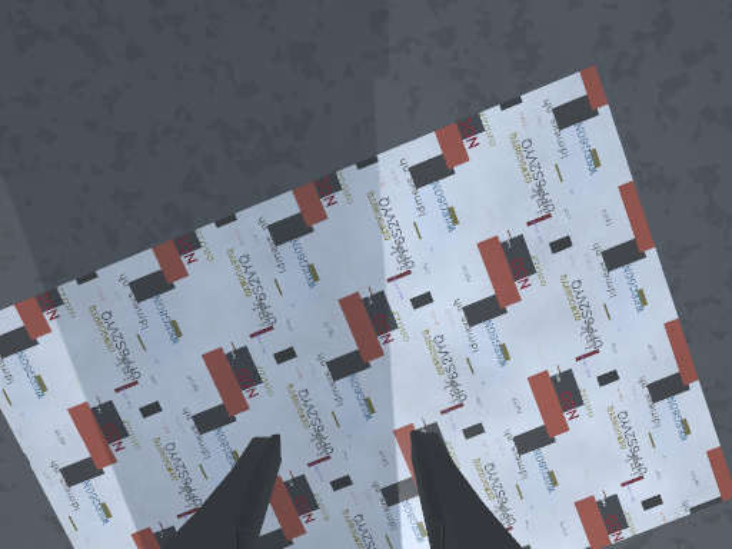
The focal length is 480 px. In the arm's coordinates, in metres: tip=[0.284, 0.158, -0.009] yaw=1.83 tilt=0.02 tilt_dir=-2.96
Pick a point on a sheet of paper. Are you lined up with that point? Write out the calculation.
Sheet of paper: pixel (376, 339)
Where the gripper would land: (350, 353)
Error right in the image ~ 0.012 m
Error up in the image ~ 0.006 m
Image right, in the arm's axes = (cos(yaw), sin(yaw)) = (cos(1.83), sin(1.83)) = (-0.256, 0.967)
Image up, in the arm's axes = (-sin(yaw), cos(yaw)) = (-0.967, -0.256)
Move = error right * image right + error up * image up = 0.012 * (-0.256, 0.967) + 0.006 * (-0.967, -0.256) = (-0.009, 0.010) m
Goal = tip + move = (0.284, 0.158) + (-0.009, 0.010) = (0.275, 0.168) m
Distance to move = sqrt((-0.009)**2 + 0.010**2) = 0.013 m
Lined up (within 0.02 m)? 0.013 < 0.02, so yes
